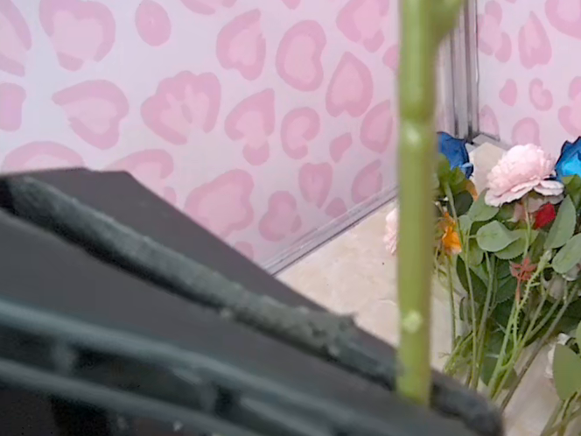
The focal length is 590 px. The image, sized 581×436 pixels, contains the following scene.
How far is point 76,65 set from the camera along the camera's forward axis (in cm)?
61.4

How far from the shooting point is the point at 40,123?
2.012 feet

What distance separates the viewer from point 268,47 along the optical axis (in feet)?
2.301

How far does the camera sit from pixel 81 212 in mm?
94

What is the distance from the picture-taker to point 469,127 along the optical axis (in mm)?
866

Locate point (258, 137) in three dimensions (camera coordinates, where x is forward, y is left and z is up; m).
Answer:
(0.733, 0.030, 0.081)

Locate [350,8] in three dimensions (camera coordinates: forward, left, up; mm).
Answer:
(736, -78, 223)

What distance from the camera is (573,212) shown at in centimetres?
52.6

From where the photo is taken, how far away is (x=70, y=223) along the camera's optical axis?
0.095 m

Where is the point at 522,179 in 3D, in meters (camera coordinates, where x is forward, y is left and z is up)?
(0.542, -0.222, 0.034)

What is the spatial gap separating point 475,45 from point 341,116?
211 mm

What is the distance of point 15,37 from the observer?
58.2 centimetres

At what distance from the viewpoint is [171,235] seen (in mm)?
94

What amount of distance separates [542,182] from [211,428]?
53.8 centimetres

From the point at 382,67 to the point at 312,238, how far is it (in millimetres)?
225
